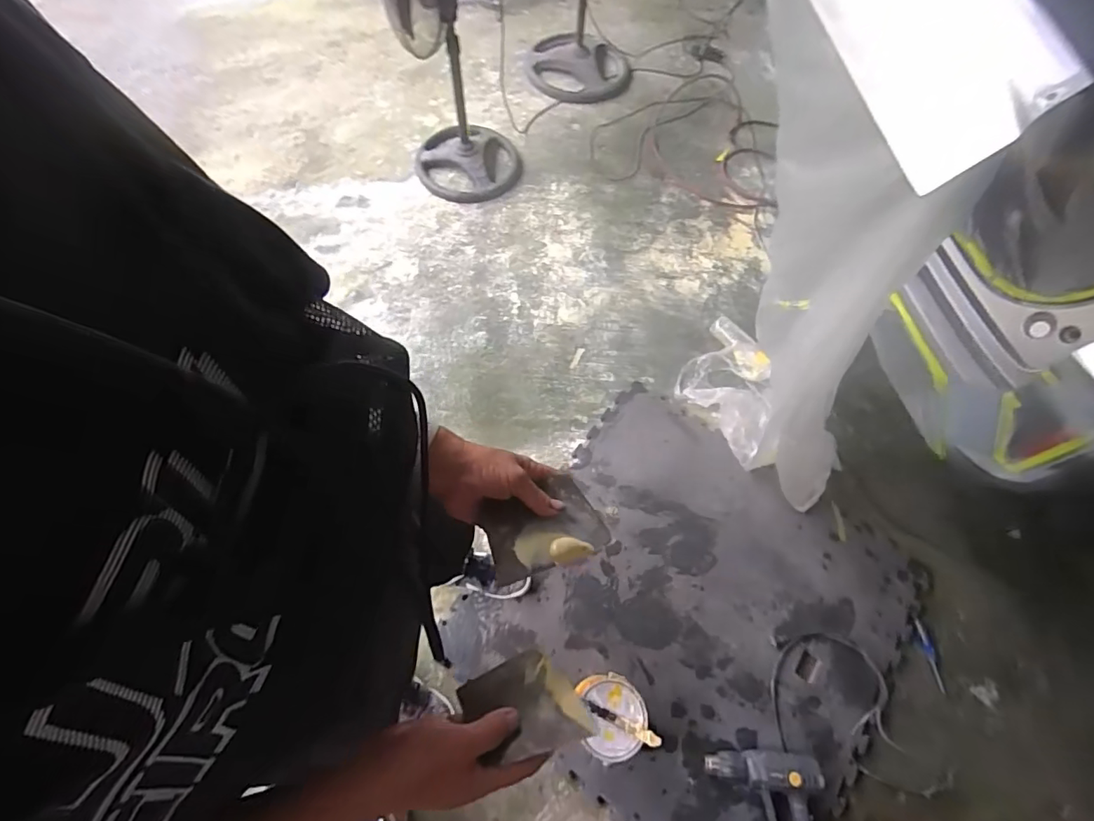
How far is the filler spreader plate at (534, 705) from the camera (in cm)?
44.9
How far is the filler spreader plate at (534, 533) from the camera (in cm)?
50.7
